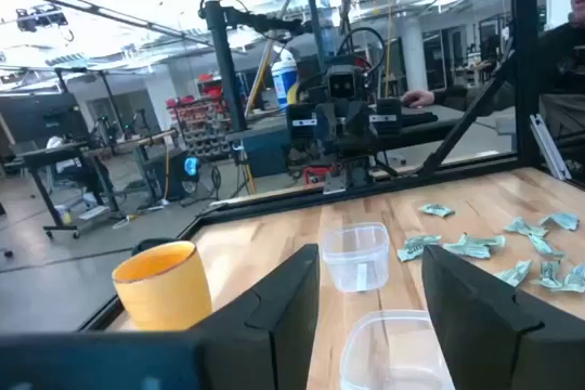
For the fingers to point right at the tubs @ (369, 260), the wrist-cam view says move down.
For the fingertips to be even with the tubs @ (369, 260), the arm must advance 11.6 in.
